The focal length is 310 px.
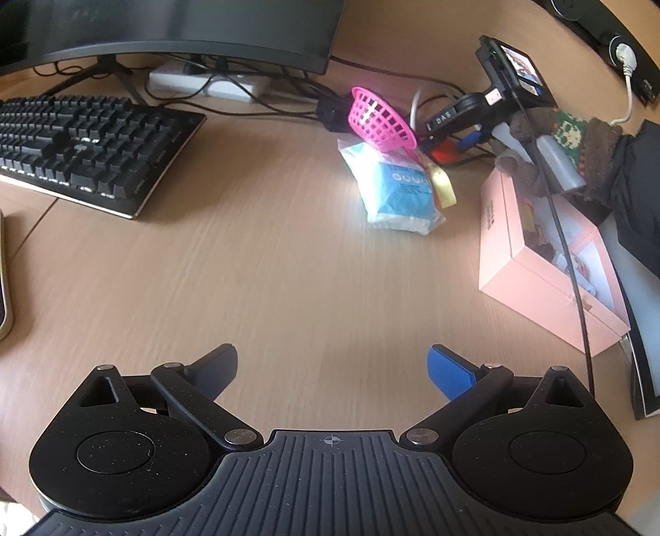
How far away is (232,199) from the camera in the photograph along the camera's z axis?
25.3 cm

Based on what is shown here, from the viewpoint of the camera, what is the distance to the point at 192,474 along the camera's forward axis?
4.7cm

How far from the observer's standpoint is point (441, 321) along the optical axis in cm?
23.8

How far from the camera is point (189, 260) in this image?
0.209 meters

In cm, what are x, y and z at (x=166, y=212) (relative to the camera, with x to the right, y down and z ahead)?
(-13.5, -5.3, 22.8)

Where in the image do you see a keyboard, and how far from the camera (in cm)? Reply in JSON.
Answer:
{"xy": [83, 144], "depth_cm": 20.2}

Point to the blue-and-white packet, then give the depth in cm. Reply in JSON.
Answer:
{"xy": [398, 194], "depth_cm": 25.4}

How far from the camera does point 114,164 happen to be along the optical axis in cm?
19.7

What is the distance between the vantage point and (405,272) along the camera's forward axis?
258 millimetres

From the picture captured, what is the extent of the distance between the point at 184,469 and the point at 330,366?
0.493 feet

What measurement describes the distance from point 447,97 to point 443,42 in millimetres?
87

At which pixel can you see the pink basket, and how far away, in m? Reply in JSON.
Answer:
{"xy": [382, 120], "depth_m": 0.241}

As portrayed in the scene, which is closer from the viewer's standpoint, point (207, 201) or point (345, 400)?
point (345, 400)

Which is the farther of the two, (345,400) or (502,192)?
(502,192)

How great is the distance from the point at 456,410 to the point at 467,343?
18.0 centimetres

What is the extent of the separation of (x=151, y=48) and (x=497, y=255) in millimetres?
439

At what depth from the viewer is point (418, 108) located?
1.345 ft

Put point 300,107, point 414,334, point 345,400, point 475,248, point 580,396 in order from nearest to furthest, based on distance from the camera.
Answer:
point 580,396 → point 345,400 → point 414,334 → point 475,248 → point 300,107

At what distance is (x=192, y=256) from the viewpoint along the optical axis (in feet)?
0.694

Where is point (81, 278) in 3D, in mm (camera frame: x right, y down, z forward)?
(-182, 2, 173)
